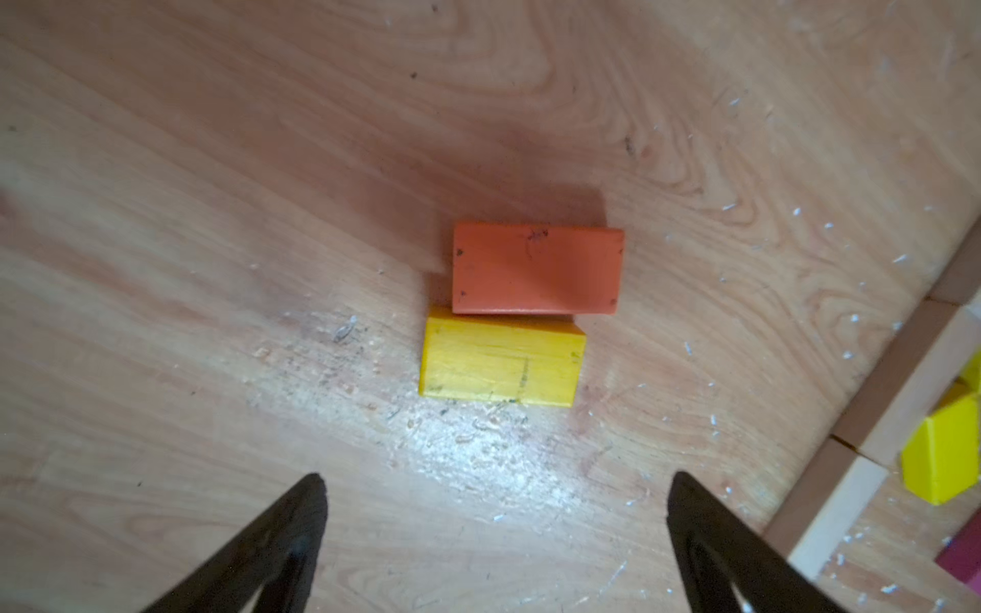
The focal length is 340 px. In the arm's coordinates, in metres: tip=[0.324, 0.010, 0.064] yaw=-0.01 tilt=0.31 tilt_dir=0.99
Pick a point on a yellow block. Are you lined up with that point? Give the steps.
Yellow block: at (488, 358)
Where the gripper would land: (476, 400)
Error right in the image ≈ 0.003 m
Error up in the image ≈ 0.023 m
Image right, in the arm's axes = (cos(yaw), sin(yaw)) = (cos(-0.01), sin(-0.01)) = (1.000, -0.010)
Image up, in the arm's axes = (-sin(yaw), cos(yaw)) = (0.010, 1.000)
Move = error right · image right + error up · image up = 0.003 · (1.000, -0.010) + 0.023 · (0.010, 1.000) = (0.003, 0.023) m
Goal = tip + move = (0.324, 0.010) + (0.003, 0.023) = (0.327, 0.033) m
Length of the move = √(0.003² + 0.023²) = 0.023 m
Lined up (within 0.02 m)? 0.023 ≥ 0.02, so no
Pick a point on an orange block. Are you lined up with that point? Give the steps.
Orange block: at (522, 269)
Where the gripper would land: (476, 400)
Error right in the image ≈ 0.014 m
Error up in the image ≈ 0.053 m
Image right, in the arm's axes = (cos(yaw), sin(yaw)) = (cos(-0.01), sin(-0.01)) = (1.000, -0.010)
Image up, in the arm's axes = (-sin(yaw), cos(yaw)) = (0.010, 1.000)
Move = error right · image right + error up · image up = 0.014 · (1.000, -0.010) + 0.053 · (0.010, 1.000) = (0.015, 0.053) m
Goal = tip + move = (0.324, 0.010) + (0.015, 0.053) = (0.339, 0.063) m
Length of the move = √(0.015² + 0.053²) = 0.055 m
Lined up (within 0.02 m)? 0.055 ≥ 0.02, so no
